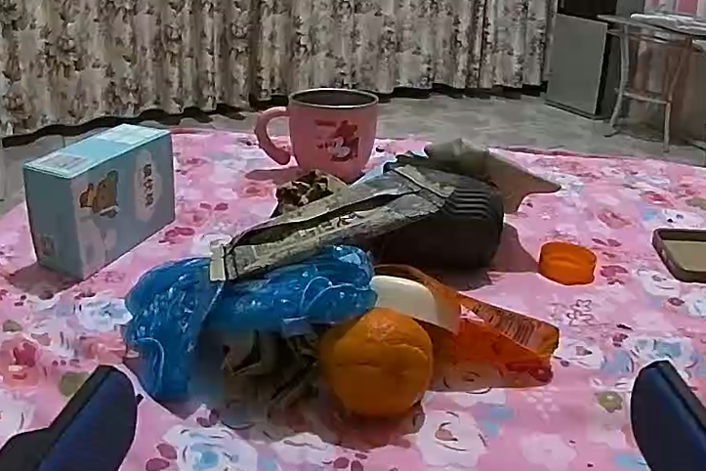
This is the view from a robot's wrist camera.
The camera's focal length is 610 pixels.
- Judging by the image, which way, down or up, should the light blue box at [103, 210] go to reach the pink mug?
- Up.
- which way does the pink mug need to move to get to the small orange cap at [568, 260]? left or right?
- Right.
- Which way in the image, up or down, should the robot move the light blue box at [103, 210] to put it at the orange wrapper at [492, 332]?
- Down.
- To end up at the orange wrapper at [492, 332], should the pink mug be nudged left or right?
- Right.
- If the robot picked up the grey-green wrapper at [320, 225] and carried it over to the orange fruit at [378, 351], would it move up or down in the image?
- Down.
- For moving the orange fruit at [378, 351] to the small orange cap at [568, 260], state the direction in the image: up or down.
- Up.
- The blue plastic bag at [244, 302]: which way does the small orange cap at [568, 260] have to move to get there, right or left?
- Left.
